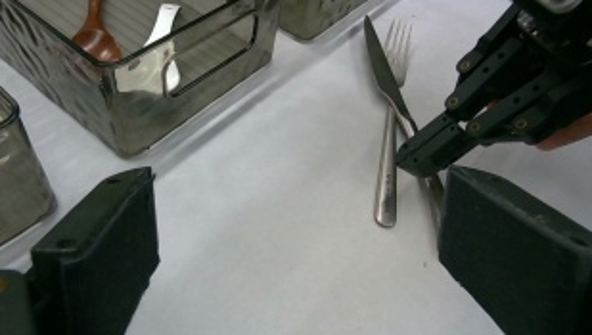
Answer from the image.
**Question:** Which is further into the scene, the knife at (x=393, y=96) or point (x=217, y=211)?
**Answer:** knife at (x=393, y=96)

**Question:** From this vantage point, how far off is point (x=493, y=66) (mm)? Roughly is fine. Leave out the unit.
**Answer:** 232

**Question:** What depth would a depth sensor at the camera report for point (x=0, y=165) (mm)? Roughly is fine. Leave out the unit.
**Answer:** 175

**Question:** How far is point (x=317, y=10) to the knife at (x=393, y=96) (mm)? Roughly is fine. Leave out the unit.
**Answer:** 94

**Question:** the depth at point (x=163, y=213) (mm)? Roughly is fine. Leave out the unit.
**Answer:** 237

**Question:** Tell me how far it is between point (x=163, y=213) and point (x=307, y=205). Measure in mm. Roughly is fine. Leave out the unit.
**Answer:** 86

